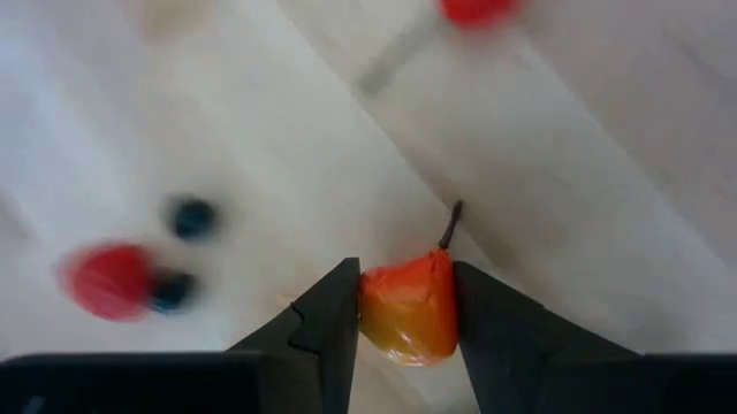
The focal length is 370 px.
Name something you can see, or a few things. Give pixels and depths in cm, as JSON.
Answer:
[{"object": "orange-red pear", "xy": [410, 309], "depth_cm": 8.7}]

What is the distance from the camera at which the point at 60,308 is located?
14.2 centimetres

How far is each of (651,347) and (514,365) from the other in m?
0.059

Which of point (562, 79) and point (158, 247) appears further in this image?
point (158, 247)

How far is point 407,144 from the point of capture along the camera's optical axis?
0.110m

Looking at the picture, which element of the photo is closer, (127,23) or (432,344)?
(432,344)

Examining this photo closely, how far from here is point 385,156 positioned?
112 millimetres

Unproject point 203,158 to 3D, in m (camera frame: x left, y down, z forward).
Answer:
(0.057, -0.018, 0.125)

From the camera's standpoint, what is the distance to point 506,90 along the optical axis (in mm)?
103

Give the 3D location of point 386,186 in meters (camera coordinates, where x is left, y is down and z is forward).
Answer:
(-0.004, -0.007, 0.112)

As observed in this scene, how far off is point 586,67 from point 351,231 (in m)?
0.080

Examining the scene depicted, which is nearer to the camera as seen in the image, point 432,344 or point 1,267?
point 432,344

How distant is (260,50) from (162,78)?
3.8 cm

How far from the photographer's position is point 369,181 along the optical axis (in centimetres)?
11.3

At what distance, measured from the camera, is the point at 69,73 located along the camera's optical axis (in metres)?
0.135

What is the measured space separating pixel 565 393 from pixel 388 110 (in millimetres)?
83

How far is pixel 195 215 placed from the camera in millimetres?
120

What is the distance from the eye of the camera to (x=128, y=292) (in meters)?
0.122
